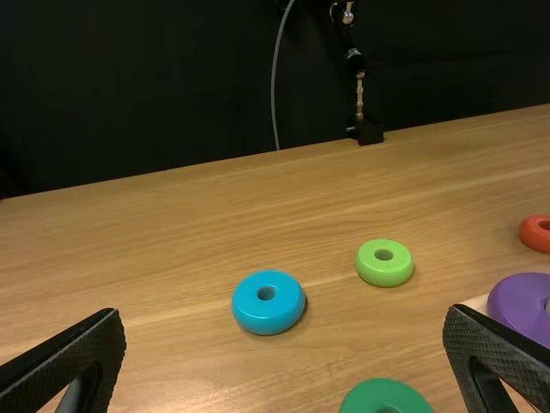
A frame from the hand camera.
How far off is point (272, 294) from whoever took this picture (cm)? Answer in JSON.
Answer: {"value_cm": 29.2}
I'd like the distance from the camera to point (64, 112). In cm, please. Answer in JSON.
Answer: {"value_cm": 60.8}
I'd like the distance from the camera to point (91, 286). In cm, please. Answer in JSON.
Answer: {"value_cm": 34.7}
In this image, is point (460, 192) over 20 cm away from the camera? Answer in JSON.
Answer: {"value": true}
